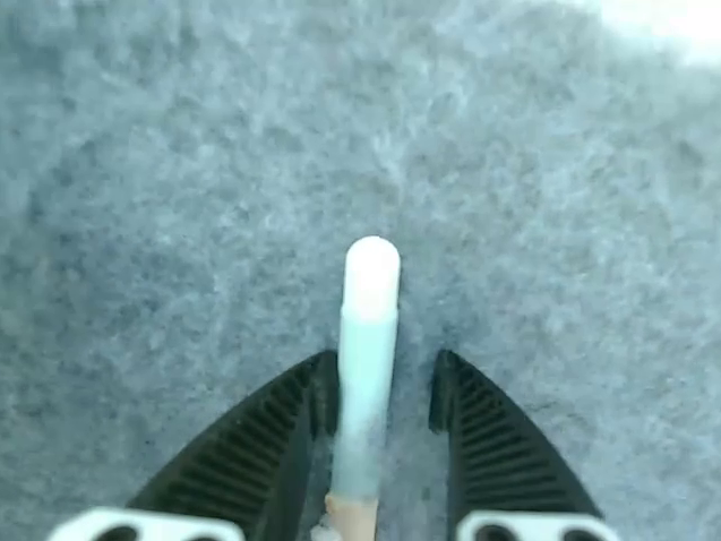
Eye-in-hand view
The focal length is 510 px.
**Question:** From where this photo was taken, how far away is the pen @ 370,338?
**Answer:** Maybe 4.4 in.

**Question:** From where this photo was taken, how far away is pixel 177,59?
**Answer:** Maybe 3.8 in.

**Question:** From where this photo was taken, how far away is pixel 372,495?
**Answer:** Maybe 5.1 in.

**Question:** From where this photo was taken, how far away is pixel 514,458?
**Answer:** Maybe 3.5 in.

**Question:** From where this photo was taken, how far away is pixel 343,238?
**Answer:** Maybe 4.2 in.

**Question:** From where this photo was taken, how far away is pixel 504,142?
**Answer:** Maybe 3.9 in.

